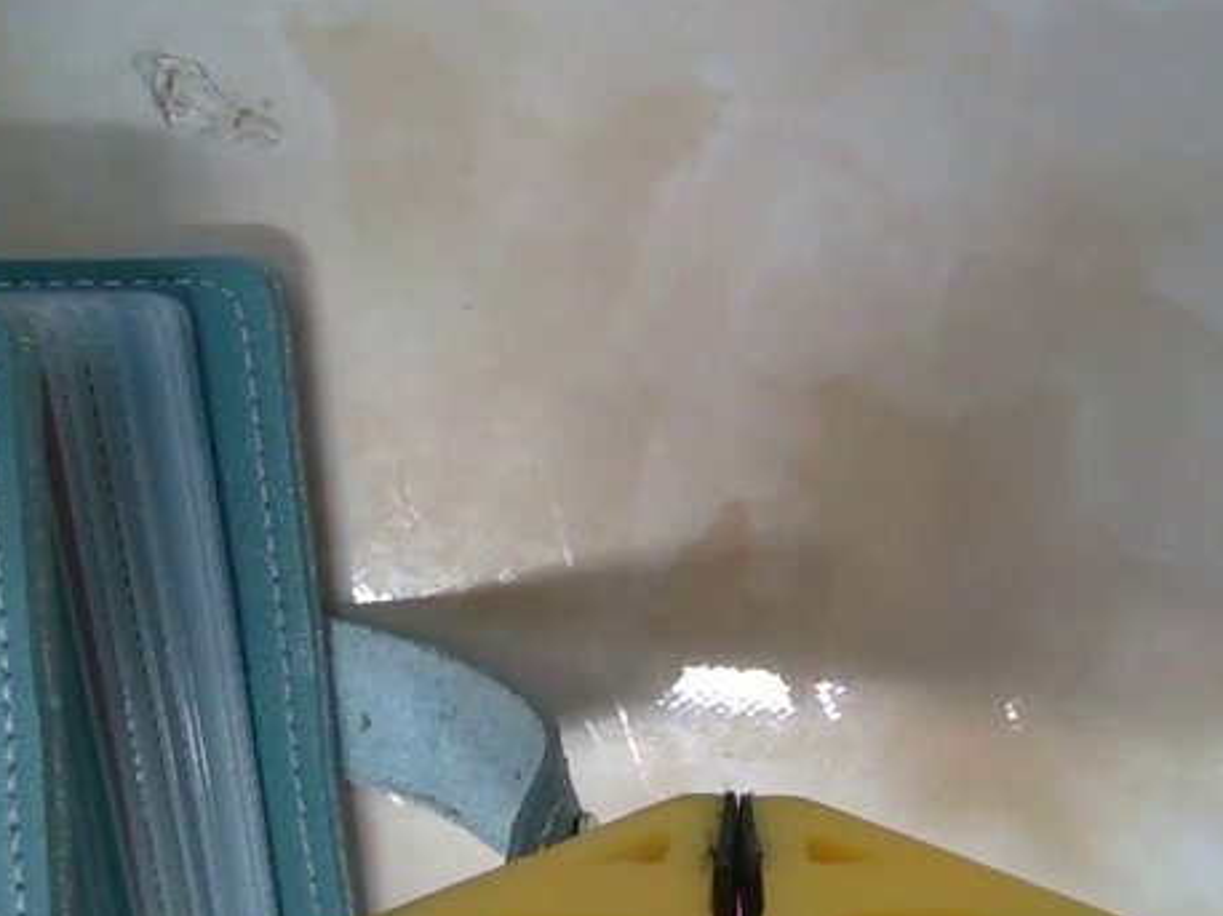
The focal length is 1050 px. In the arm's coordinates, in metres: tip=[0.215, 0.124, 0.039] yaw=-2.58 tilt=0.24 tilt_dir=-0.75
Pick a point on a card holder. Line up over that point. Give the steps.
Card holder: pixel (113, 759)
Going straight down, the gripper lands at: (756, 685)
Gap right in the image ≈ -0.066 m
Gap up in the image ≈ 0.000 m
Image right, in the arm's axes = (cos(yaw), sin(yaw)) = (cos(-2.58), sin(-2.58)) = (-0.846, -0.533)
Image up, in the arm's axes = (-sin(yaw), cos(yaw)) = (0.533, -0.846)
Move = gap right * image right + gap up * image up = -0.066 * (-0.846, -0.533) + 0.000 * (0.533, -0.846) = (0.056, 0.035) m
Target = tip + move = (0.215, 0.124) + (0.056, 0.035) = (0.271, 0.159) m
Length of the move = sqrt(0.056^2 + 0.035^2) = 0.066 m
Lined up to begin with (within 0.02 m)? 0.066 >= 0.02, so no
